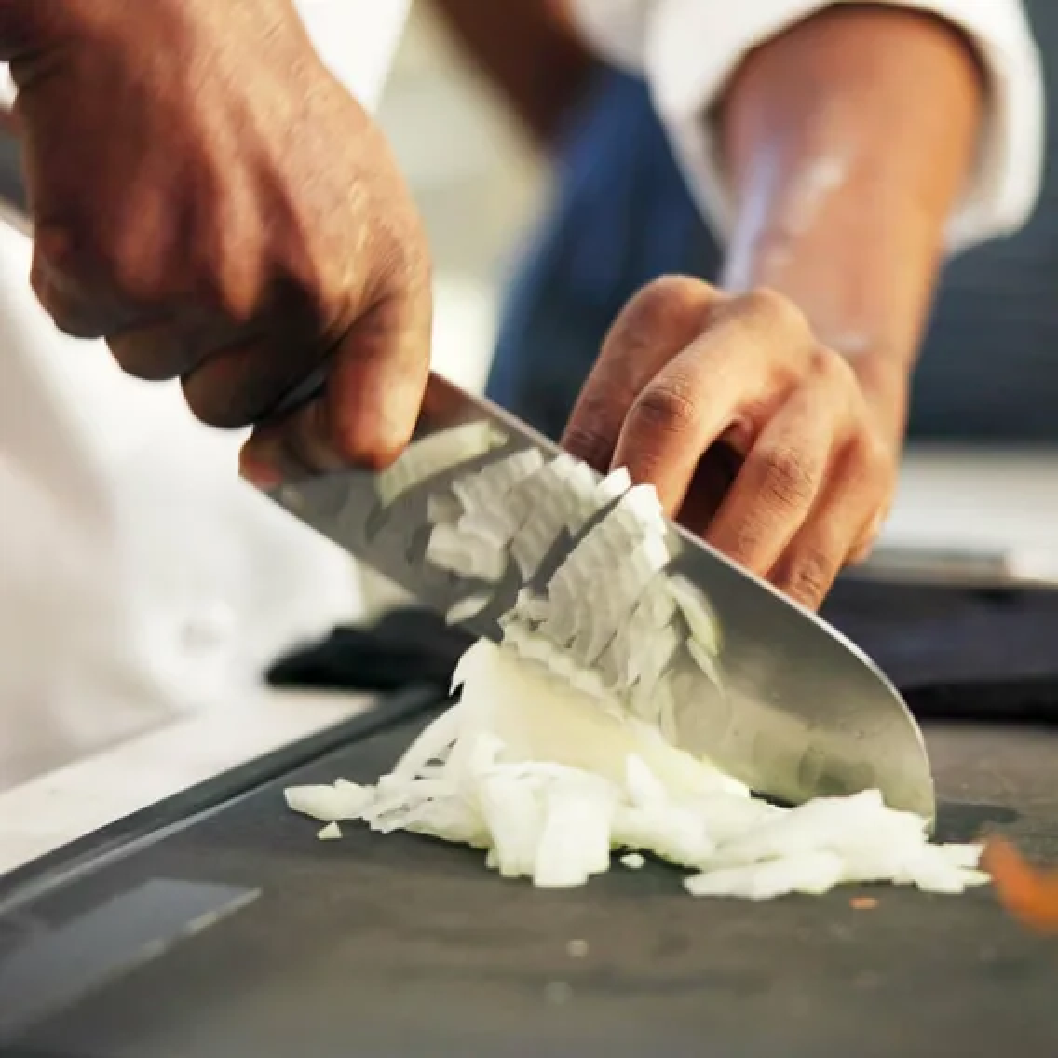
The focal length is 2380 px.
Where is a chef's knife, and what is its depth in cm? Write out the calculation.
Location: (764, 632)
Edge pixels: (300, 481), (932, 783)
Span in the image = √((932 - 300)² + (783 - 481)²) = 700 px
Actual span ≈ 16.7 cm
Distance = focal length × actual span / span in the image = 2380 × 16.7 / 700 = 56.8 cm
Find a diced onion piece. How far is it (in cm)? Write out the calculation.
Location: (772, 878)
Edge pixels: (684, 887), (840, 868)
Span in the image = √((840 - 684)² + (887 - 868)²) = 157 px
Actual span ≈ 3.4 cm
Distance = focal length × actual span / span in the image = 2380 × 3.4 / 157 = 51.5 cm
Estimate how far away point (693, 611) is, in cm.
56.5
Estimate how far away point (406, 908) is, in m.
0.510
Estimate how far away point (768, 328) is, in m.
0.655
